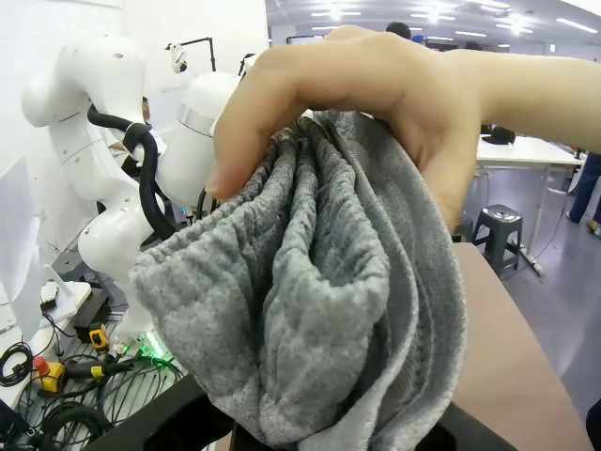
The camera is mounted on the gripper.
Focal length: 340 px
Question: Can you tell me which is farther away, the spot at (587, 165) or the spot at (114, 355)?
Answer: the spot at (587, 165)

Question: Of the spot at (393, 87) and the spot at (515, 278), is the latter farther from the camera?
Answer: yes

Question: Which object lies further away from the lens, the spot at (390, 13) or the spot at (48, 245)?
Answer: the spot at (390, 13)

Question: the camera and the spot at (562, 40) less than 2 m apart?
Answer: no

